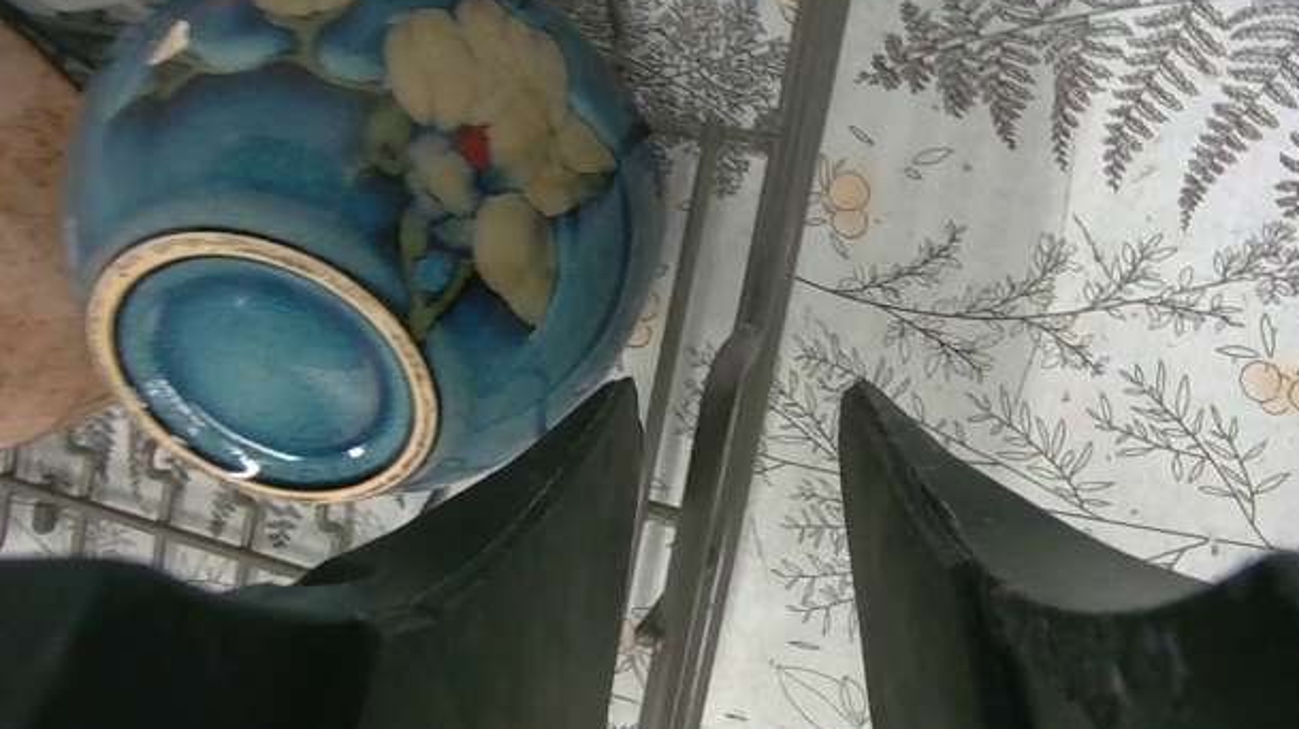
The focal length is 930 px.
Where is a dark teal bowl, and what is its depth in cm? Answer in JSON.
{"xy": [365, 220], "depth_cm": 14.9}
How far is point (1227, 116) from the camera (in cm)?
20.9
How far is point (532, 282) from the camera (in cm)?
16.6
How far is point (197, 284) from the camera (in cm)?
15.0
